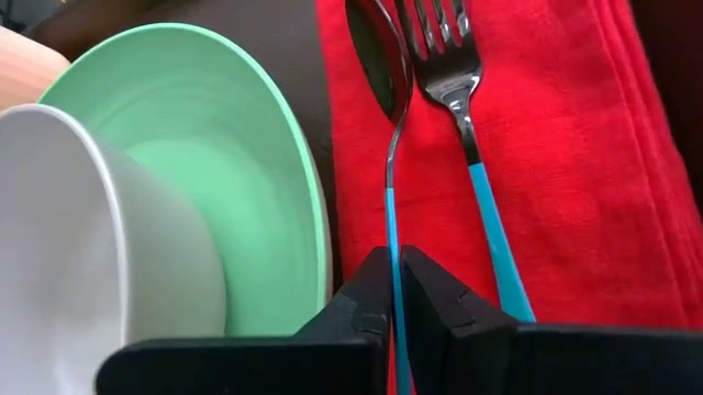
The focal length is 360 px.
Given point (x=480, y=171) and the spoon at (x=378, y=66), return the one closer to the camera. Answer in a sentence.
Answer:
Point (x=480, y=171) is in front.
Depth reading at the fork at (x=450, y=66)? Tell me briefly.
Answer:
Approximately 14.1cm.
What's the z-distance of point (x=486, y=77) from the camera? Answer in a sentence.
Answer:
That's 13.6cm.
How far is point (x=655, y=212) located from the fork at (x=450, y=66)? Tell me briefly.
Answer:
About 8.4cm.
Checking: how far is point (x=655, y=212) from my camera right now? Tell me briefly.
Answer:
Estimated at 10.3cm.
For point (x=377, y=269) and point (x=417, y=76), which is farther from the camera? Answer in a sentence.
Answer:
My answer is point (x=417, y=76).
